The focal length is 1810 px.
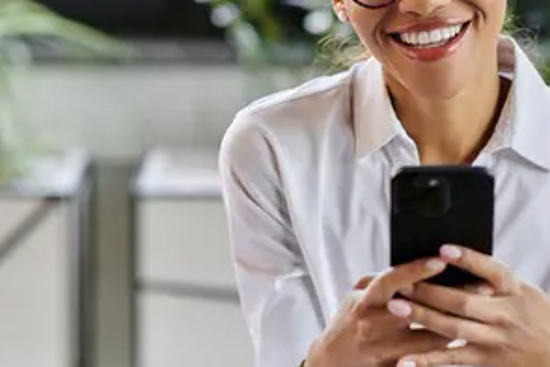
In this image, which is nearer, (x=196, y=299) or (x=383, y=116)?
(x=383, y=116)

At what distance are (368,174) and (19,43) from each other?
177cm

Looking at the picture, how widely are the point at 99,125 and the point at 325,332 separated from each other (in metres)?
1.92

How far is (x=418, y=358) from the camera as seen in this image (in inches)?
53.5

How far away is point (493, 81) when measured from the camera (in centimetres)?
156

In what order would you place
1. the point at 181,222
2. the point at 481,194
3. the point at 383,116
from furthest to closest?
the point at 181,222 > the point at 383,116 > the point at 481,194

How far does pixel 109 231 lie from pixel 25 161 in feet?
1.22

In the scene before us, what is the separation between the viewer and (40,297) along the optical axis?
9.53ft

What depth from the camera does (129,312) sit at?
3.31 meters

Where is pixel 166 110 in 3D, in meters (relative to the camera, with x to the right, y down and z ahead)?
(-0.20, -0.13, 3.27)

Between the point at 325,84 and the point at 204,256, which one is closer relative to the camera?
the point at 325,84

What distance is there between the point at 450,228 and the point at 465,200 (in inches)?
1.1

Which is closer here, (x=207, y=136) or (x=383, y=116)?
(x=383, y=116)

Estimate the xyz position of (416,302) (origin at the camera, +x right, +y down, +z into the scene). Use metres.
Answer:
(0.10, 0.09, 1.32)

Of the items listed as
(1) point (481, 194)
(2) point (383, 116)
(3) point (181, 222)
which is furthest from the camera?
(3) point (181, 222)

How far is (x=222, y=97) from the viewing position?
10.7 ft

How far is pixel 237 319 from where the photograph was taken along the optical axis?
116 inches

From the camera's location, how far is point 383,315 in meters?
1.34

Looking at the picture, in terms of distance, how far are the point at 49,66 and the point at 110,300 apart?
441 millimetres

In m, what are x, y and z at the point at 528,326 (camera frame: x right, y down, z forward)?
(0.19, 0.11, 1.34)

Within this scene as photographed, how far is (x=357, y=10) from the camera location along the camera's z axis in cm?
144

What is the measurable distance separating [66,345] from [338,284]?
1.43 meters

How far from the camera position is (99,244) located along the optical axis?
3.30 m
